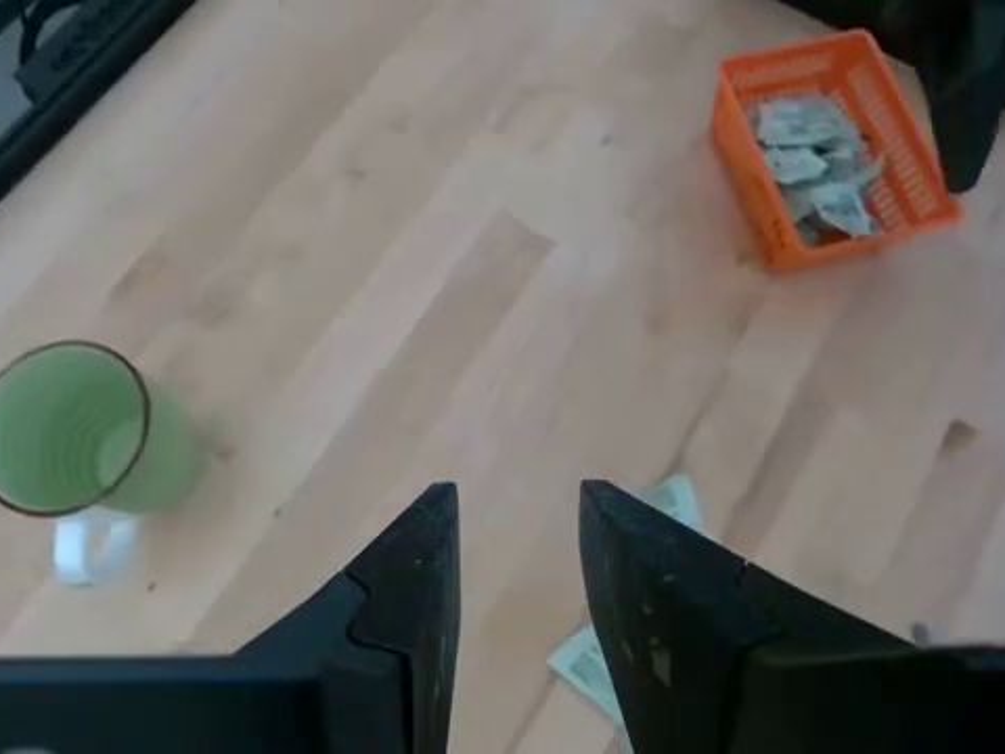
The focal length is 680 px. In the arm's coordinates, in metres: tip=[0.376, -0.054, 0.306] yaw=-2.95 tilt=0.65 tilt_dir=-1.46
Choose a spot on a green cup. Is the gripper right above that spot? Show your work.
Green cup: at (84, 449)
Where the gripper would land: (437, 570)
Offset right in the image ≈ -0.210 m
Offset up in the image ≈ 0.068 m
Image right, in the arm's axes = (cos(yaw), sin(yaw)) = (cos(-2.95), sin(-2.95)) = (-0.982, -0.190)
Image up, in the arm's axes = (-sin(yaw), cos(yaw)) = (0.190, -0.982)
Move = offset right * image right + offset up * image up = -0.210 * (-0.982, -0.190) + 0.068 * (0.190, -0.982) = (0.219, -0.027) m
Goal = tip + move = (0.376, -0.054) + (0.219, -0.027) = (0.595, -0.081) m
Distance to move = sqrt(0.219^2 + (-0.027)^2) = 0.221 m
Lined up (within 0.02 m)? 0.221 >= 0.02, so no
